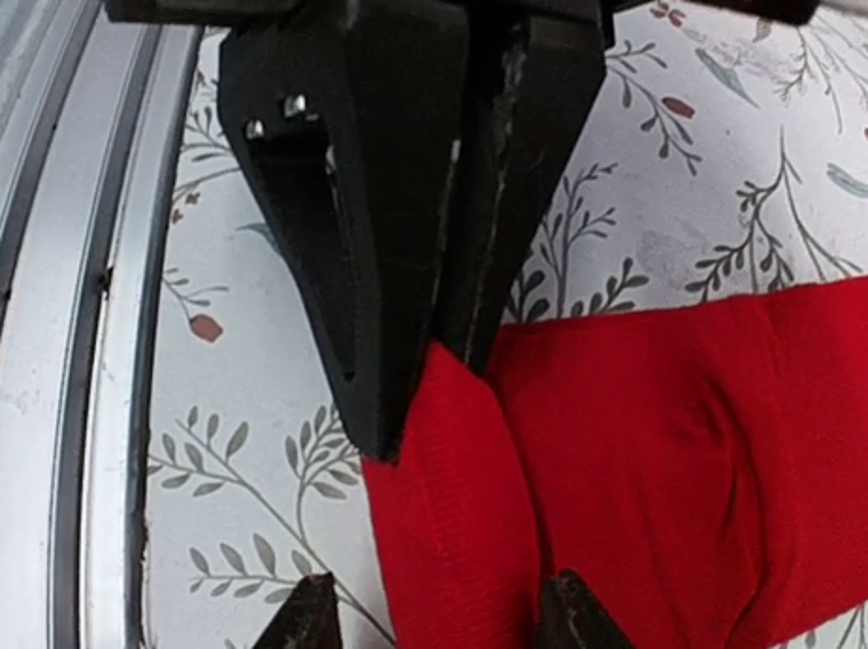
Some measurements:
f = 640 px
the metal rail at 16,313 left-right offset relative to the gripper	Left 0.106 m.
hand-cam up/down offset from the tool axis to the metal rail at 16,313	Up 0.018 m.
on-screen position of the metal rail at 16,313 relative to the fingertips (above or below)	Above.
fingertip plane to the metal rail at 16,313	0.060 m.
